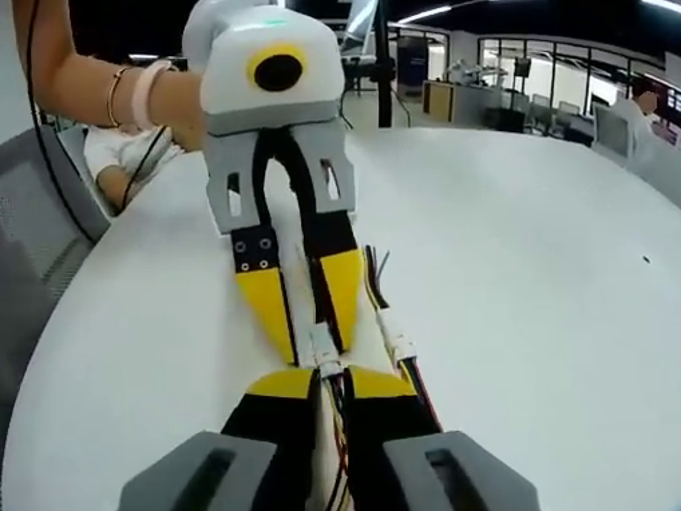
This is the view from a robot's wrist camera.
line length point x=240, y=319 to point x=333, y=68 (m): 0.145
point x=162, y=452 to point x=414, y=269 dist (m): 0.185
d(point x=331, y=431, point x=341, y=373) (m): 0.029
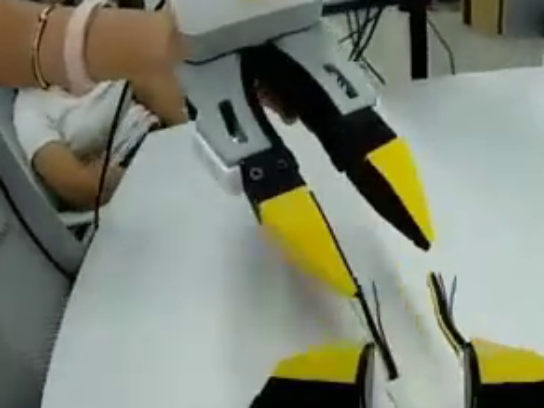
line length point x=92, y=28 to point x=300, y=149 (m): 0.265
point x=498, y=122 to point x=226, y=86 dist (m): 0.356
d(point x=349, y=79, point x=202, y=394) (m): 0.185
